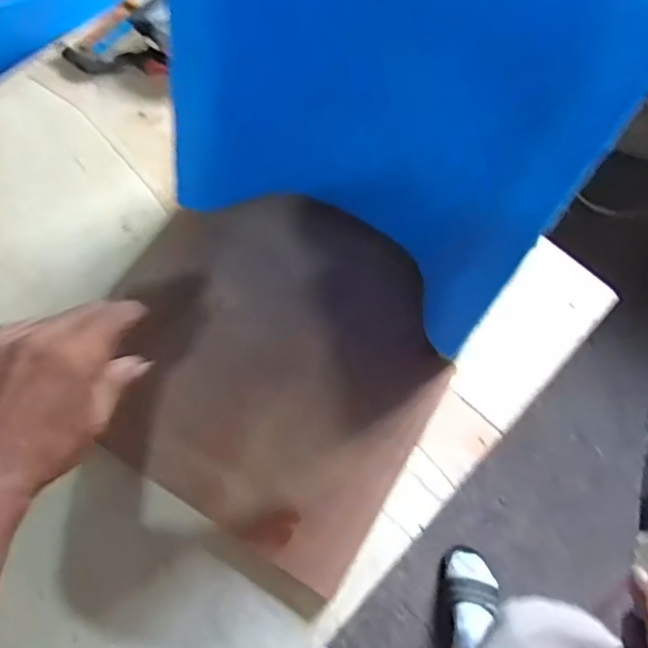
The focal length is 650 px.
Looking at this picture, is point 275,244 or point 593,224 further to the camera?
point 593,224

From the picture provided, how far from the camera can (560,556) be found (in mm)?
1333

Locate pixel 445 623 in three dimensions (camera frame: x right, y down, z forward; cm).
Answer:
(23.2, 57.7, 128.4)

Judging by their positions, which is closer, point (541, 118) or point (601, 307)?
point (541, 118)

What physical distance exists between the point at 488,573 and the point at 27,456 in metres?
1.15

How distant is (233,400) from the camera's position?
0.87 meters

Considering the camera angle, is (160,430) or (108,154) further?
(108,154)

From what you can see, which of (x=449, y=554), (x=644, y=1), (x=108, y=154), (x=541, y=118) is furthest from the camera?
(x=449, y=554)

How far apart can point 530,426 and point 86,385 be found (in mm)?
1225

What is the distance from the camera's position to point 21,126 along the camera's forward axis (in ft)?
3.53

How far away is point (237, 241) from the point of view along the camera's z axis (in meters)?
0.94

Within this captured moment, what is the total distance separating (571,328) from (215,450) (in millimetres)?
561

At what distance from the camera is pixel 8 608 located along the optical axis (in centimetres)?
79.8

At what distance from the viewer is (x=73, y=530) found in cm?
82.9

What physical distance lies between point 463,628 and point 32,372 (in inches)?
42.10

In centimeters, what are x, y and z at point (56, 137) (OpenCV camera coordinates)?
(-45.0, -31.3, 107.1)

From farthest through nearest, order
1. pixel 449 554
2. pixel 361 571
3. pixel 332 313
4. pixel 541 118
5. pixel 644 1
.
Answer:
1. pixel 449 554
2. pixel 332 313
3. pixel 361 571
4. pixel 541 118
5. pixel 644 1

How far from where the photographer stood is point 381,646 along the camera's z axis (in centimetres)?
128.8

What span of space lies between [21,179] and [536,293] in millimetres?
839

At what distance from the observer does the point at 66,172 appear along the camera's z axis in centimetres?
103.8

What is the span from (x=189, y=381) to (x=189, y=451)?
0.09 meters

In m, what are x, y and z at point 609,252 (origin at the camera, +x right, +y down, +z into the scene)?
(0.703, -0.176, 1.619)

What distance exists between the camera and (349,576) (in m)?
0.84
